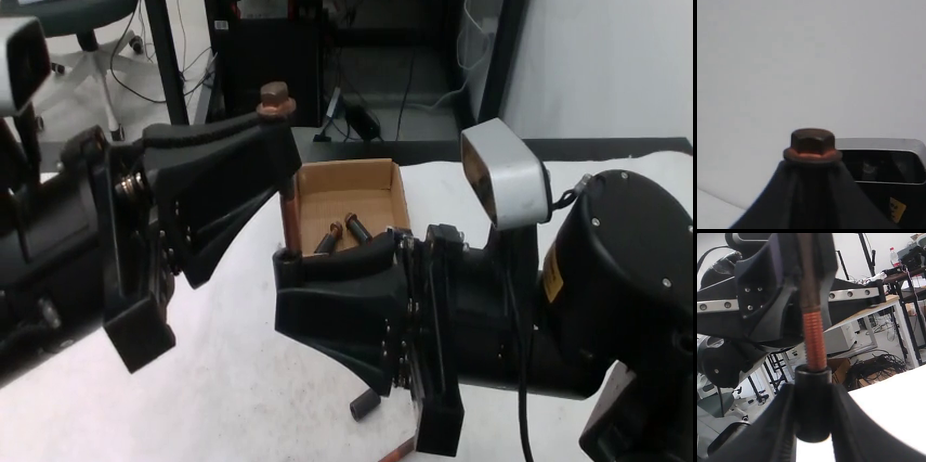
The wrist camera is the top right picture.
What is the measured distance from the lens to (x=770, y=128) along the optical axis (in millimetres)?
741

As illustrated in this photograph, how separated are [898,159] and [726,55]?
0.591m

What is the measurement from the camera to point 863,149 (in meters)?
0.217

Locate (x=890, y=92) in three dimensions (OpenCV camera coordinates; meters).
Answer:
(0.149, -0.042, 0.630)

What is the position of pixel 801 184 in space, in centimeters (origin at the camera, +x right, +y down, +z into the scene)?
(-0.3, 2.1, 10.3)

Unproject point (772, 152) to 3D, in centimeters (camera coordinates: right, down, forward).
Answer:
(-9.0, 8.6, 76.4)

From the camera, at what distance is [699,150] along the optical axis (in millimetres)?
828

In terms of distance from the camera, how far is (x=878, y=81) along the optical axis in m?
0.631

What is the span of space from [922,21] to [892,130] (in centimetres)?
21.0

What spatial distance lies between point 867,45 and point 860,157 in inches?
17.20

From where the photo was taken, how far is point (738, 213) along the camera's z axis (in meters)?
0.818

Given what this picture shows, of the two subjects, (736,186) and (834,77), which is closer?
(834,77)

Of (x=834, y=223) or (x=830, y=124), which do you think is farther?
(x=830, y=124)

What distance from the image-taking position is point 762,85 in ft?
2.352

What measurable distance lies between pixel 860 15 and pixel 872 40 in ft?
0.170

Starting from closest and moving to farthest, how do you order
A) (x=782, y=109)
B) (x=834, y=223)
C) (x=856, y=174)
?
(x=834, y=223) < (x=856, y=174) < (x=782, y=109)

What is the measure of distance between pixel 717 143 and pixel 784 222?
2.502 ft

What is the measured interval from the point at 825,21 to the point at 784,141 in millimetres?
279

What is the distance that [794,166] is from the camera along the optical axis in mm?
108

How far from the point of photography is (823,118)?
68.6cm

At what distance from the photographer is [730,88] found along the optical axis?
2.453 ft

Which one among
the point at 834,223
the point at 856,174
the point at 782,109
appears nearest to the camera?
the point at 834,223

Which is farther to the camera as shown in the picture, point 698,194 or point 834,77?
point 698,194
